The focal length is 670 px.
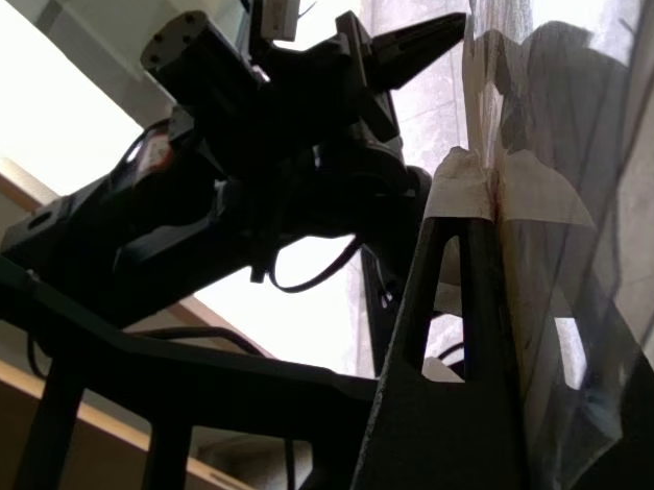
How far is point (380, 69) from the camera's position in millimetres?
401

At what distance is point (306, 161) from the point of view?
42.3 cm

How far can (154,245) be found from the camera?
1.527ft

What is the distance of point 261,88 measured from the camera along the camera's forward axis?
410mm

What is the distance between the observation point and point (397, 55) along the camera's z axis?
15.63 inches

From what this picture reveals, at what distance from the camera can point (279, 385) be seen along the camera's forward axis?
0.23 m
